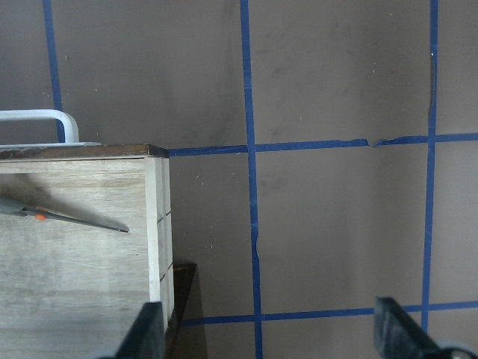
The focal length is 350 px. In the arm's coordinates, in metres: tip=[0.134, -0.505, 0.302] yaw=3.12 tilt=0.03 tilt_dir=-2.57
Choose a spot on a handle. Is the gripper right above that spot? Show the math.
Handle: pixel (17, 115)
Spot straight below the gripper: (246, 204)
Error right in the image ≈ -0.200 m
Error up in the image ≈ 0.107 m
Image right, in the arm's axes = (cos(yaw), sin(yaw)) = (cos(3.12), sin(3.12)) = (-1.000, 0.022)
Image up, in the arm's axes = (-sin(yaw), cos(yaw)) = (-0.022, -1.000)
Move = error right · image right + error up · image up = -0.200 · (-1.000, 0.022) + 0.107 · (-0.022, -1.000) = (0.198, -0.111) m
Goal = tip + move = (0.134, -0.505) + (0.198, -0.111) = (0.332, -0.616) m
Length of the move = √(0.198² + (-0.111)²) = 0.227 m
Lined up (within 0.02 m)? 0.227 ≥ 0.02, so no
